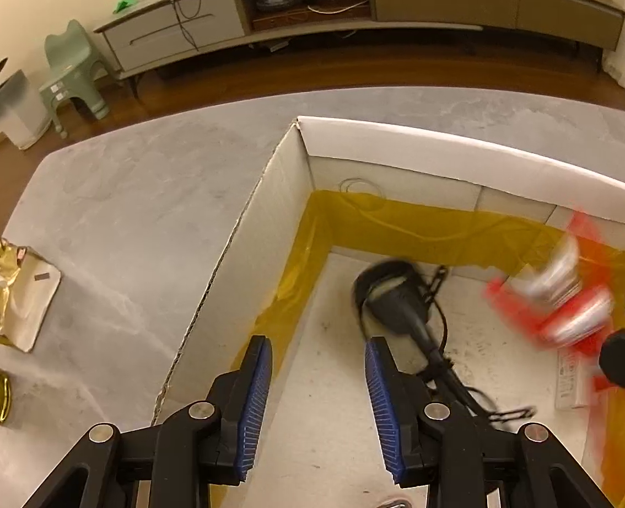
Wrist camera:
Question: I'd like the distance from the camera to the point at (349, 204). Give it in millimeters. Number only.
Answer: 186

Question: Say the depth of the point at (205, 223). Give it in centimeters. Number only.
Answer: 28.5

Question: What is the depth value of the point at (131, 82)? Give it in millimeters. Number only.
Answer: 1307

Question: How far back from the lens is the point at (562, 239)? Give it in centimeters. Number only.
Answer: 14.5

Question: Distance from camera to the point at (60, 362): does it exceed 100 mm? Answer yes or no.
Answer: Yes.

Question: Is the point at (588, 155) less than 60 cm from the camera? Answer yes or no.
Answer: Yes.

